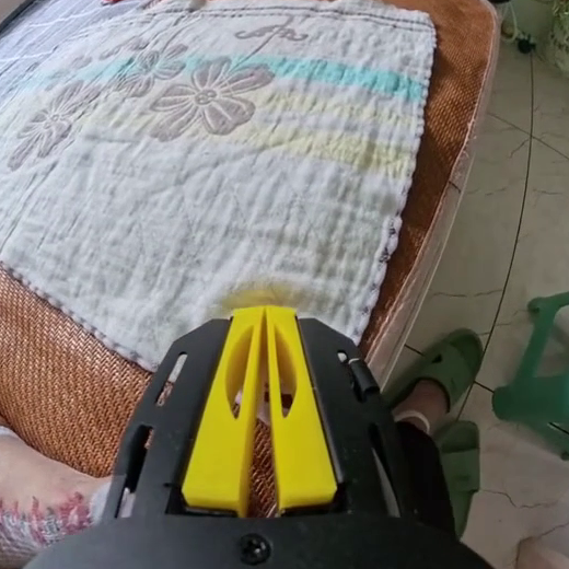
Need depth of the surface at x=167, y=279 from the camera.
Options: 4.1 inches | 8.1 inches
8.1 inches
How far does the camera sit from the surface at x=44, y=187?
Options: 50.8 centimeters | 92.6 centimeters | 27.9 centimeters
27.9 centimeters
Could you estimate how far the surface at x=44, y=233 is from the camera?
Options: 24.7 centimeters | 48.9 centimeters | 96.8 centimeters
24.7 centimeters
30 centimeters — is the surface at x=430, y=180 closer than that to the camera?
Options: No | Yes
Yes
